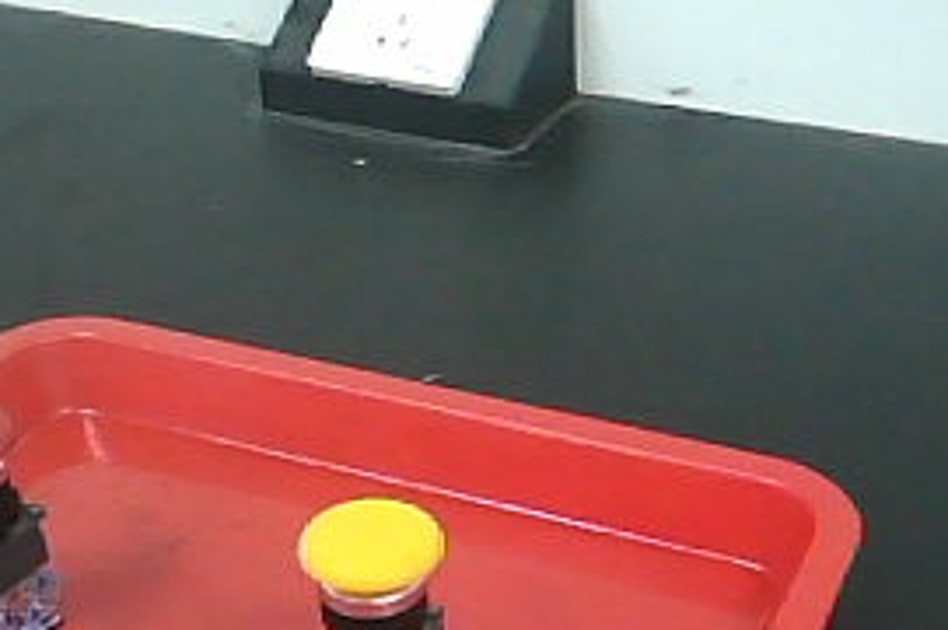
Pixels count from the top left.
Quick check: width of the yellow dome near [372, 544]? Best guess: 3.8 cm.
